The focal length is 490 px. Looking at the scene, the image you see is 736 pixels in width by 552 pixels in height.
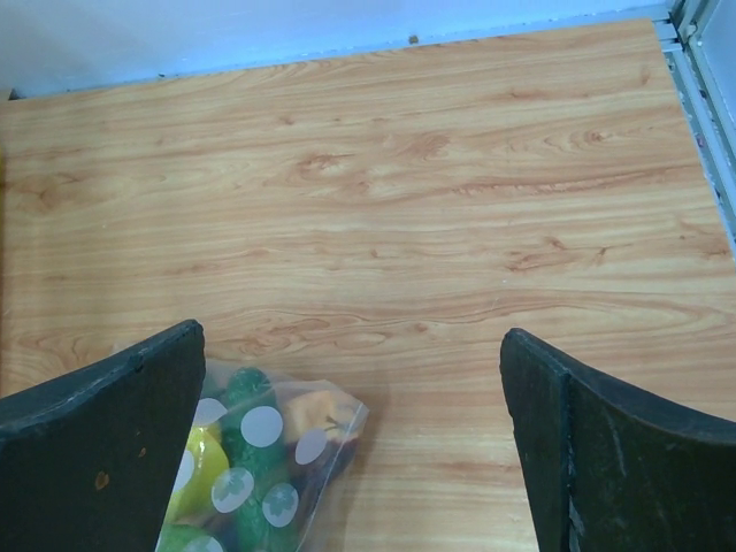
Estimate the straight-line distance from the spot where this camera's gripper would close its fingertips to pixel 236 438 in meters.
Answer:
0.197

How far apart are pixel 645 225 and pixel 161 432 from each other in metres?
0.433

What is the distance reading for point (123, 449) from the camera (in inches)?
3.93

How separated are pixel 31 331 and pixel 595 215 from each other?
545mm

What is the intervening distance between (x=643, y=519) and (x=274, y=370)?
379 mm

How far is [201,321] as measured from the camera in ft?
1.497

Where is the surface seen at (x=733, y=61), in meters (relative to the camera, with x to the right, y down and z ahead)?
(0.367, -0.215, 0.486)

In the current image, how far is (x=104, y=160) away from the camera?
22.08 inches

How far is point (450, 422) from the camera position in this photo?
15.19 inches

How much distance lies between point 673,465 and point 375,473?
1.126 ft

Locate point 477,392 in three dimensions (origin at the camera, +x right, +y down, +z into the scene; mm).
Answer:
(88, 93, 392)

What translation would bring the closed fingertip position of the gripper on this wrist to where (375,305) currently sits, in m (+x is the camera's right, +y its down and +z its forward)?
(0.012, 0.009, 0.287)

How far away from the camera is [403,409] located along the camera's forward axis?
1.299 feet

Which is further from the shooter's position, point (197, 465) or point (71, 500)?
point (197, 465)

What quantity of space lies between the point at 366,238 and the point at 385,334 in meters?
0.096

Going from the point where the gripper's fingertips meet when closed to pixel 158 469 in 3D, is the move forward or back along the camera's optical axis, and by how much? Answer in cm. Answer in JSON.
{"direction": "back", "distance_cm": 3.4}

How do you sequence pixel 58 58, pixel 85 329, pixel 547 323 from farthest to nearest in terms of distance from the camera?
pixel 58 58 > pixel 85 329 > pixel 547 323

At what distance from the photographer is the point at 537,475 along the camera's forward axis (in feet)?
0.376

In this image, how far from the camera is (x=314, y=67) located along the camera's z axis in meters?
0.569

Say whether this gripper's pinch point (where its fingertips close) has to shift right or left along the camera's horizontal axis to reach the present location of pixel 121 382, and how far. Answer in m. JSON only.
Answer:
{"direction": "left", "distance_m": 0.045}

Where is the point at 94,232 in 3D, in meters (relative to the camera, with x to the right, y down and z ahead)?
(-0.288, -0.046, 0.520)

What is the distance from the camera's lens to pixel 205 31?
1.863 feet

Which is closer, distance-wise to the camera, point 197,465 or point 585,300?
point 197,465

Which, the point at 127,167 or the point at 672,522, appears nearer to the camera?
the point at 672,522

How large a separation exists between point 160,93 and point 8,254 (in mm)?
247

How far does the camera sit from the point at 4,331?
485 mm

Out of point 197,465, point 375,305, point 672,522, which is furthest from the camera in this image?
point 375,305
